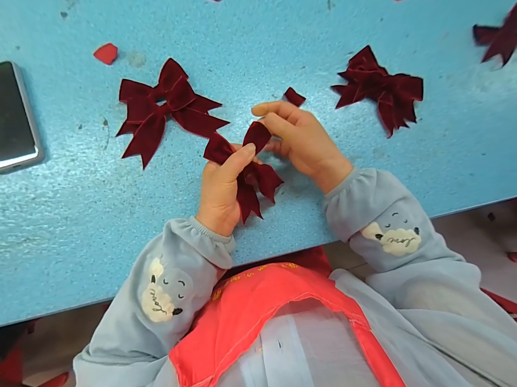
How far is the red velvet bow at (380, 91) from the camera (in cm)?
37.9
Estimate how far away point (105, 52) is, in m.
0.374
